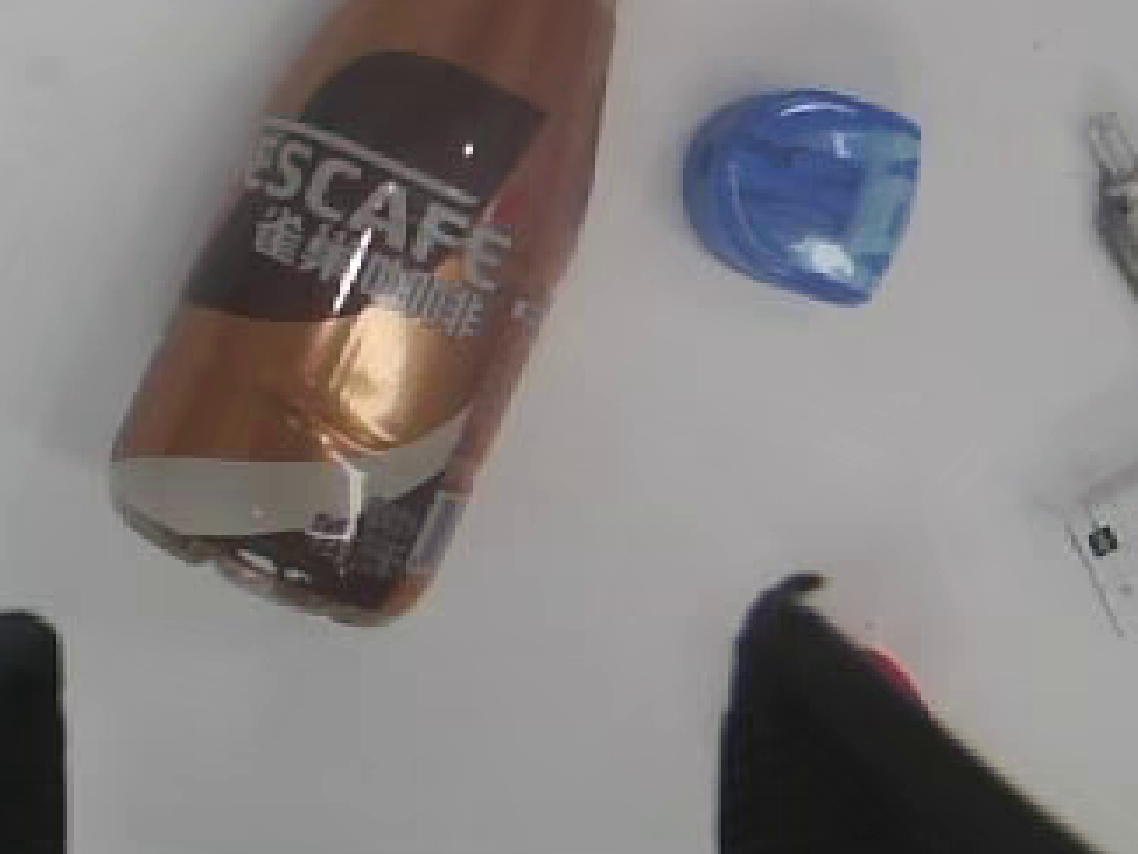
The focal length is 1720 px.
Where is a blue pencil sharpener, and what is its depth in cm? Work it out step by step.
Pixel: (800, 180)
Edges: (692, 150), (904, 221)
Apparent size = √((904 − 692)² + (221 − 150)²) = 224 px
Real size ≈ 4.1 cm
Depth = focal length × real size ÷ apparent size = 1720 × 4.1 ÷ 224 = 31.5 cm
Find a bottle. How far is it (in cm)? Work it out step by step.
Pixel: (309, 425)
Edges: (306, 49), (590, 170)
Apparent size = √((590 − 306)² + (170 − 49)²) = 309 px
Real size ≈ 4.9 cm
Depth = focal length × real size ÷ apparent size = 1720 × 4.9 ÷ 309 = 27.3 cm
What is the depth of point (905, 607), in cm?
33.5
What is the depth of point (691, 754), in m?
0.332
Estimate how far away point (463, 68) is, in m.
0.264
